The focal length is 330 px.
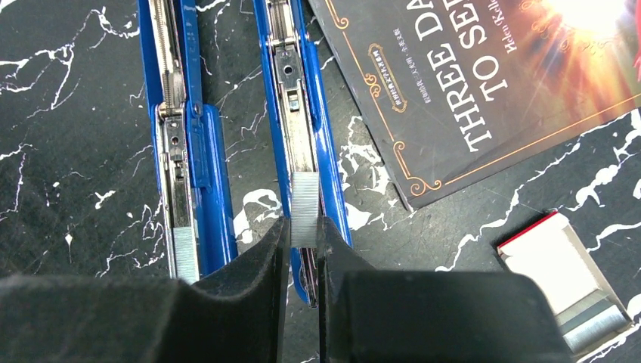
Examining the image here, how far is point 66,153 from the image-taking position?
19.8cm

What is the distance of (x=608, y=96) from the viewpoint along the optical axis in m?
0.173

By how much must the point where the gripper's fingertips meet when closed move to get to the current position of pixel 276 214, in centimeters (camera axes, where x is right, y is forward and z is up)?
(-1.9, 4.5, 0.0)

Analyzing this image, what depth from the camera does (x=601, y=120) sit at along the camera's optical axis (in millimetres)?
174

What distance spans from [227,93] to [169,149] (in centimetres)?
4.8

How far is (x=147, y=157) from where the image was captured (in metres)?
0.196

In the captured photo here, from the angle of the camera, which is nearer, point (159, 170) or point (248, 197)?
point (159, 170)

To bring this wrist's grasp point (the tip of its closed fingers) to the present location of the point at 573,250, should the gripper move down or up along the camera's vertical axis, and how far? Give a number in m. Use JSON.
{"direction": "down", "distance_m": 0.020}

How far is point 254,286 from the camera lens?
0.229 feet

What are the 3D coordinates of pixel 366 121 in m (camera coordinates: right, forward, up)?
(0.025, 0.184, 0.036)

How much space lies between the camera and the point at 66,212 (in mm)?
200

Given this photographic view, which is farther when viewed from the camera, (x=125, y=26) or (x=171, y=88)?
(x=125, y=26)

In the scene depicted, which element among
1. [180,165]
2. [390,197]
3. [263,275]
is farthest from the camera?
[390,197]

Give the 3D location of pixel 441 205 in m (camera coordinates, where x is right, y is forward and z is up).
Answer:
(0.069, 0.189, -0.012)

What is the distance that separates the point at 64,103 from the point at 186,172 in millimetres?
101

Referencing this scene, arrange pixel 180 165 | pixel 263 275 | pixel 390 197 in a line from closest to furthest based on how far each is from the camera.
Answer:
pixel 263 275 → pixel 180 165 → pixel 390 197

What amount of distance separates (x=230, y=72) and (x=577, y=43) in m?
0.190

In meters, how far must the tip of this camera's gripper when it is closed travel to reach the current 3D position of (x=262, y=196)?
0.053

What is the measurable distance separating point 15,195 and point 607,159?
1.156ft

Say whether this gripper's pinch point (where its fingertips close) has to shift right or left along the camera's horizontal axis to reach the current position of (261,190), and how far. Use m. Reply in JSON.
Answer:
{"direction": "left", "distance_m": 0.027}

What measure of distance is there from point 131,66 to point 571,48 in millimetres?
247

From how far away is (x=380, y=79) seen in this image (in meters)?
0.177

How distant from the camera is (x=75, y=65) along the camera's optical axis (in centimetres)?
19.5

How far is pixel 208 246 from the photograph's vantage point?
178 mm

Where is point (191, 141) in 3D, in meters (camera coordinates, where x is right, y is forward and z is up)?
(-0.066, 0.167, 0.022)

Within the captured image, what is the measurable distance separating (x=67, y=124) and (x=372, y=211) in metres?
0.192

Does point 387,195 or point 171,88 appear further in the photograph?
point 387,195
